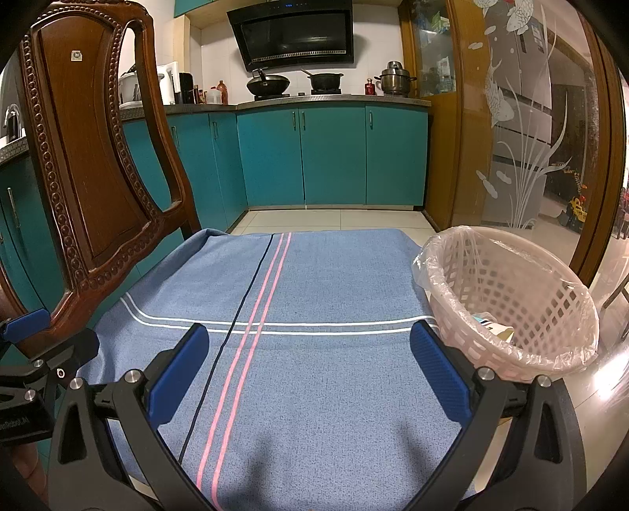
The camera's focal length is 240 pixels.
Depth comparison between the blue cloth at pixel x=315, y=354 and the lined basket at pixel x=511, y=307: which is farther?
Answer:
The more distant is the lined basket.
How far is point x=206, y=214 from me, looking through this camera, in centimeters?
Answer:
Maybe 116.4cm.
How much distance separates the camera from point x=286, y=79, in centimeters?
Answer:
Point x=286, y=79 sits about 138.3cm away.
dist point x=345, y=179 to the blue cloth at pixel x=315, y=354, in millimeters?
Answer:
The distance is about 1465mm.
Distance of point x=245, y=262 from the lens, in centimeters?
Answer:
That's 38.1cm.
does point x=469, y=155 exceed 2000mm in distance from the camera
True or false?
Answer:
False.
